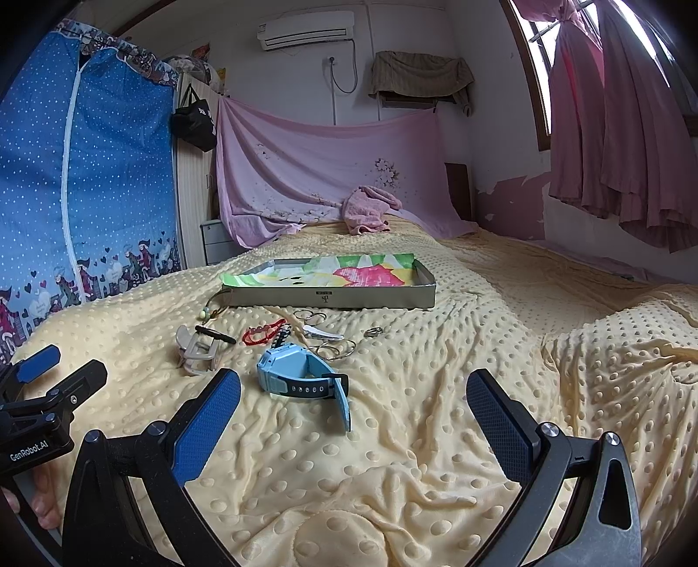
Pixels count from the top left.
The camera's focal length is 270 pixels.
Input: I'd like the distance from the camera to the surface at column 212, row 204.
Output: 161.7 centimetres.
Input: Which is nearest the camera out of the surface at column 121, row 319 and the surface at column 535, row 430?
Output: The surface at column 535, row 430.
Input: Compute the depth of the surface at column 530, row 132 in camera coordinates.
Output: 97.3 centimetres.
